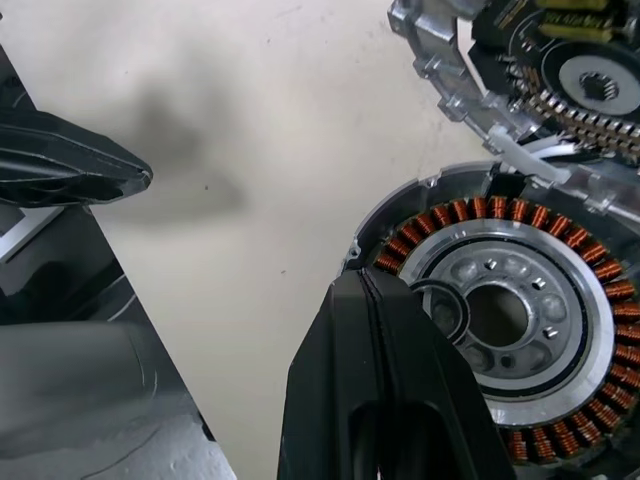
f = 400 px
<question>Need depth of the rotor located at [520, 320] from the camera. Use cm. Digits only.</question>
<answer>11.7</answer>
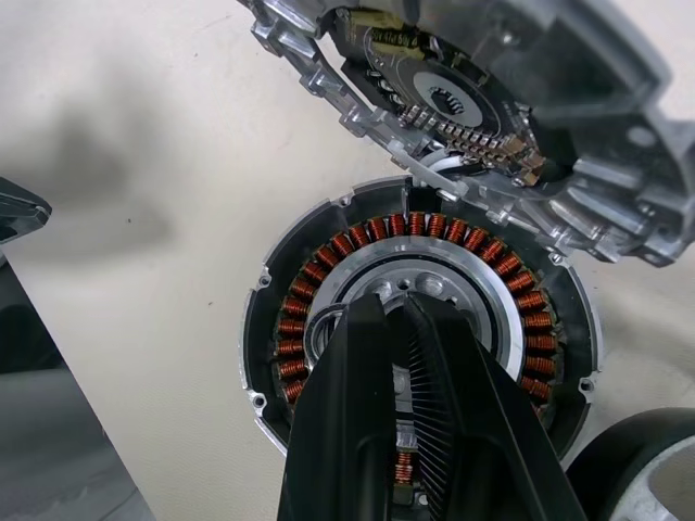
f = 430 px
<question>Need depth of the motor housing located at [543, 359] from the camera. Use cm. Digits only.</question>
<answer>11.8</answer>
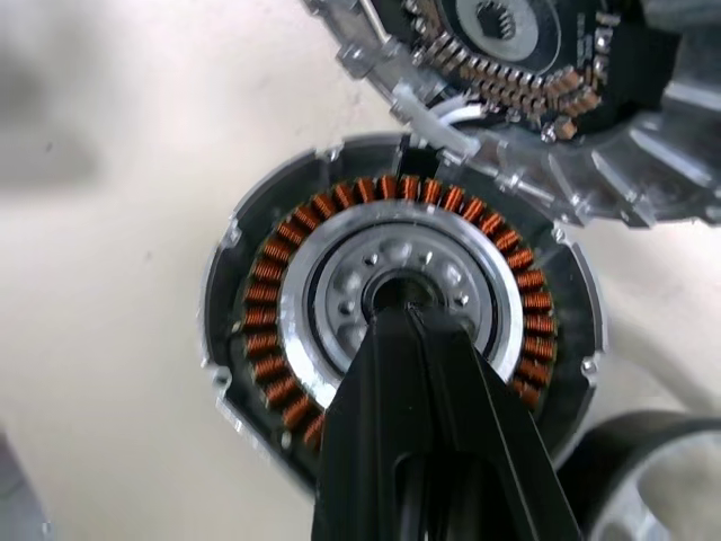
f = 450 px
<question>Need depth of the lid located at [528, 68] from the camera. Use cm. Digits only.</question>
<answer>8.1</answer>
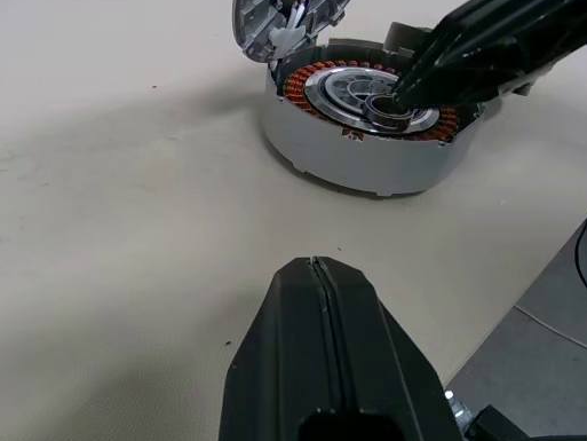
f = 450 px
<question>Need depth of the motor housing located at [371, 118] from the camera. Use cm. Digits only.</question>
<answer>18.5</answer>
